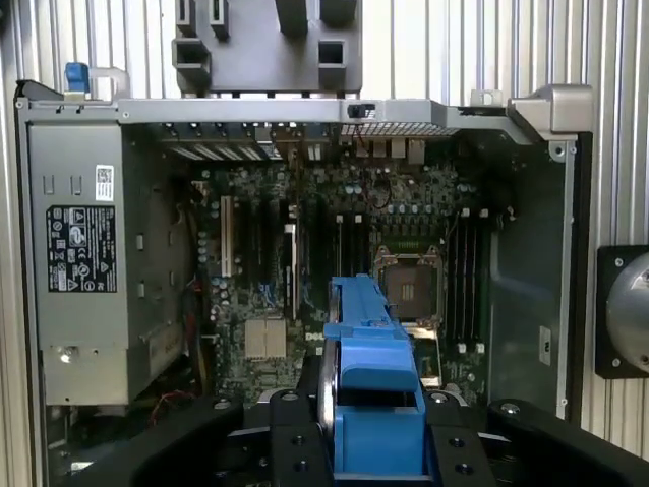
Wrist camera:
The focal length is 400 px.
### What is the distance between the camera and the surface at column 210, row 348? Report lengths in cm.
around 44 centimeters

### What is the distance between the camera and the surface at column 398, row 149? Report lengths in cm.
around 40 centimeters

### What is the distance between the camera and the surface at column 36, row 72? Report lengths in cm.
around 44 centimeters

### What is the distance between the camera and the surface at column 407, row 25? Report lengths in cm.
around 45 centimeters

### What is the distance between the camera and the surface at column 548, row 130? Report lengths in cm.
around 29 centimeters

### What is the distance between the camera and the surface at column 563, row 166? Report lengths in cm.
around 29 centimeters

